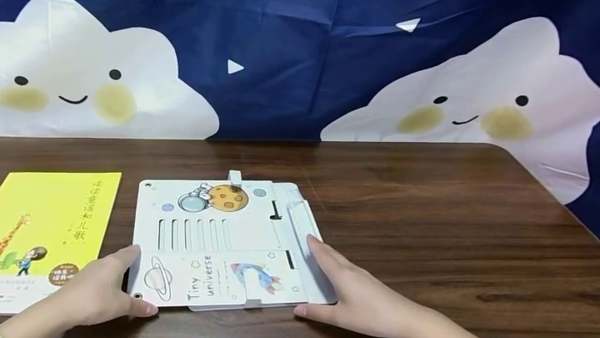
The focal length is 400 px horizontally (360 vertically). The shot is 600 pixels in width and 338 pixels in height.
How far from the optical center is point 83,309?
0.305 m

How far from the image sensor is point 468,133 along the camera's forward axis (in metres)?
0.744

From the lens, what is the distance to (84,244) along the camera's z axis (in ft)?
1.481

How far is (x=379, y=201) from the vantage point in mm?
602

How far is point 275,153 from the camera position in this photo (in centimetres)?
66.9

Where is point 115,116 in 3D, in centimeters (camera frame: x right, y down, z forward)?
(-29.7, -9.6, 60.2)

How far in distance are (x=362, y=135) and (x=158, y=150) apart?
0.349 metres

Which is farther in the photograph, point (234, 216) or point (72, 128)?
point (72, 128)

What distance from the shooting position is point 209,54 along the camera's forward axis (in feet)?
1.822

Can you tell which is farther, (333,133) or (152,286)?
(333,133)

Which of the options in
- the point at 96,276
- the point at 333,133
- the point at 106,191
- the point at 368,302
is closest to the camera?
the point at 96,276

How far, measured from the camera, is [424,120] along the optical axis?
0.706 meters

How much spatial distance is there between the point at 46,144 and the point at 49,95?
0.094 meters

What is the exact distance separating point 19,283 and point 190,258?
19.4cm

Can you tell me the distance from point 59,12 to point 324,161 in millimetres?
456

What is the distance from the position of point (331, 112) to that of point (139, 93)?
29.8 cm

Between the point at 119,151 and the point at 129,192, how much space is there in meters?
0.114

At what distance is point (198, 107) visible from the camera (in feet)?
1.956

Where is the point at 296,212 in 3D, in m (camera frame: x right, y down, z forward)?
(-0.005, 0.065, 0.552)

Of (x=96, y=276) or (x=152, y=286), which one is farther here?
(x=152, y=286)

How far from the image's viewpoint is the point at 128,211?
507 mm

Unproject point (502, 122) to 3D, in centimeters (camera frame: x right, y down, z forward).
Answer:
(32.1, -8.4, 72.5)

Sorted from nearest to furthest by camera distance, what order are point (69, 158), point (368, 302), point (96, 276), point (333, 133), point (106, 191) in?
point (96, 276) < point (368, 302) < point (106, 191) < point (69, 158) < point (333, 133)
